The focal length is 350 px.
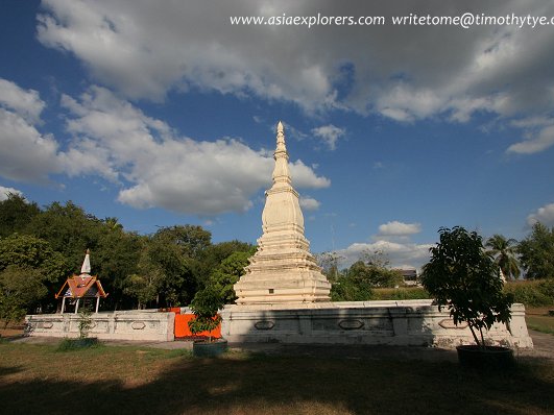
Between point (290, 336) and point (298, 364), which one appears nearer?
point (298, 364)

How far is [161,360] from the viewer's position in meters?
10.5

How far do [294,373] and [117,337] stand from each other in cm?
1186

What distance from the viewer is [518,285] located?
118ft

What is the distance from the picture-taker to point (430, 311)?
38.0 feet

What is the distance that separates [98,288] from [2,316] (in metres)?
10.6

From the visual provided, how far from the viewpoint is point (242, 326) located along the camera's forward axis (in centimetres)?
1460

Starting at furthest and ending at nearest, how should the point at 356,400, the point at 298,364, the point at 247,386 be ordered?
the point at 298,364, the point at 247,386, the point at 356,400

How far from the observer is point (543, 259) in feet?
159

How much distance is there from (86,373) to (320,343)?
7.58 m

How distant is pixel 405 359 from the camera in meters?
9.52

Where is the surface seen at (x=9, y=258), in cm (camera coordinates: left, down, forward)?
(2222, 423, 2904)

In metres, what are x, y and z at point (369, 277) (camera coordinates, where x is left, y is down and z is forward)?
(-13.16, 10.02, 49.48)

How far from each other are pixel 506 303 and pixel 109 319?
16.8 m

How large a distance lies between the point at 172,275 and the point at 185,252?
11224 millimetres

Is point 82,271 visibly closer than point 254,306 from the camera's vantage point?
No

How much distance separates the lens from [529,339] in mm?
10293

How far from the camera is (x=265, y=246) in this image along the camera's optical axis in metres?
20.9

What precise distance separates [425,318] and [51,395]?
415 inches

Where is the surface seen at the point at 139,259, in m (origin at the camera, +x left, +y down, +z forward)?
(15.58, 5.86, 39.45)

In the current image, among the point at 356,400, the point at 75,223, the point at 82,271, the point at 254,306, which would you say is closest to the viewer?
the point at 356,400

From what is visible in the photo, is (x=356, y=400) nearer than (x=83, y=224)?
Yes

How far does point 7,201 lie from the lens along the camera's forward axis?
40.8 meters
